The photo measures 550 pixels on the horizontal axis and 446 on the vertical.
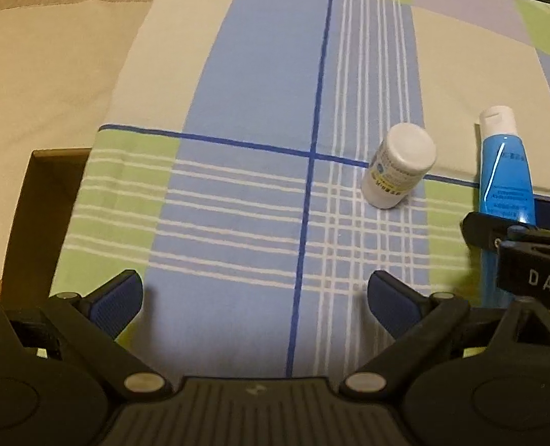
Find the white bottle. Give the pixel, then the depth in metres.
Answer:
[400,166], 0.169 metres

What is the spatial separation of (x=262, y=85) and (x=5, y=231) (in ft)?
1.44

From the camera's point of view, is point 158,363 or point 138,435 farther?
point 158,363

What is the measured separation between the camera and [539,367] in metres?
0.06

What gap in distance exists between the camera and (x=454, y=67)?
0.831 feet

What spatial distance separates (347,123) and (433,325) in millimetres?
163

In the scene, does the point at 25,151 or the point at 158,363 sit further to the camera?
the point at 25,151

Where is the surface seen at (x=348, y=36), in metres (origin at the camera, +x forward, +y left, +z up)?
(0.250, -0.056, 0.136)

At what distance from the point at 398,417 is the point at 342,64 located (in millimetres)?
233

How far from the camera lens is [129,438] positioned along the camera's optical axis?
0.158ft

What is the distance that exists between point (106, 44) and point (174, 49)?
0.47 m

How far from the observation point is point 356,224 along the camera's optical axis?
200 millimetres

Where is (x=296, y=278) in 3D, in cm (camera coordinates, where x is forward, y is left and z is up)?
(18.6, -1.1, -2.8)

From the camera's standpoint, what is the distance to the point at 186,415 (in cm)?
5.5

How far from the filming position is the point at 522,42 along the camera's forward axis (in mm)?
284

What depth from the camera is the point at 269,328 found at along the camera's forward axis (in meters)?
0.18

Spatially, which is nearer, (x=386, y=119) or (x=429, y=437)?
(x=429, y=437)

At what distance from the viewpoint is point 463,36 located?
0.27m
